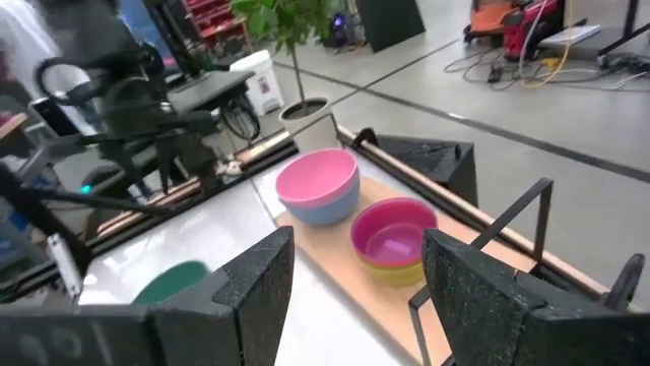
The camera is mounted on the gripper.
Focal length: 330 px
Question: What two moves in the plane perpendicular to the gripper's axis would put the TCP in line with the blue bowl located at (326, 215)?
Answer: 1.5 centimetres left, 18.2 centimetres down

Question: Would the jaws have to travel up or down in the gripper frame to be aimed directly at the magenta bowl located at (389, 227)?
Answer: down

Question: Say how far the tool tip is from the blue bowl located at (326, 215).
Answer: approx. 43.5 centimetres

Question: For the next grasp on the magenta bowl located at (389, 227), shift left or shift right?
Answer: right

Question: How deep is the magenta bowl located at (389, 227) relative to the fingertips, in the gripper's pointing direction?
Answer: approx. 35.2 centimetres

